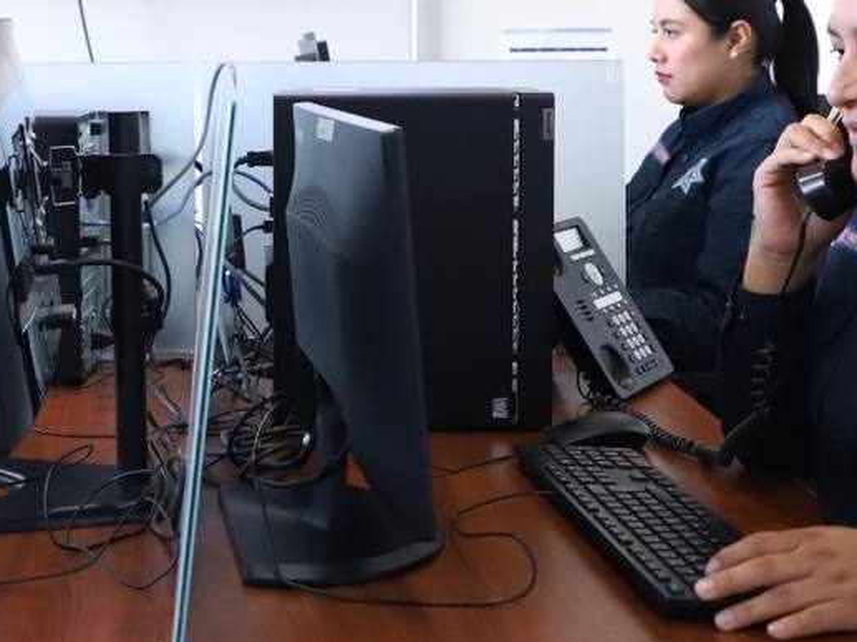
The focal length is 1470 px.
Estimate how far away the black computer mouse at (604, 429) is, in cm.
174.5
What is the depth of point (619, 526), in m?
1.421
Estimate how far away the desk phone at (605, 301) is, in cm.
197.5
